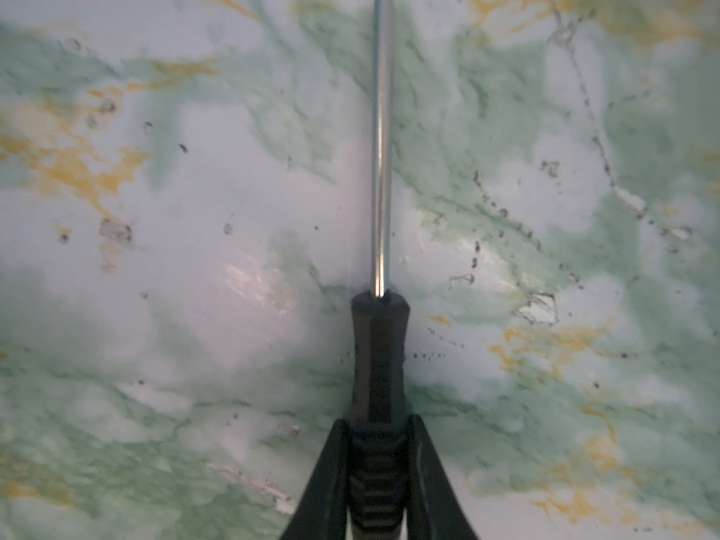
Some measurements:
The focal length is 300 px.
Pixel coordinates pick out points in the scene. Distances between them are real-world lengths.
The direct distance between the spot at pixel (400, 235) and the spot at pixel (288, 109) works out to 42 mm.
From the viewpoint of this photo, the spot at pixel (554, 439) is 97 mm away.
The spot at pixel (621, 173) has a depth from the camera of 77 mm.
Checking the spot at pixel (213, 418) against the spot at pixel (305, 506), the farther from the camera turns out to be the spot at pixel (213, 418).
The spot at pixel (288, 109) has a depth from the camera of 76 mm.
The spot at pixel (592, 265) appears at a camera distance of 83 mm.
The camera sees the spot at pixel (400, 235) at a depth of 83 mm.
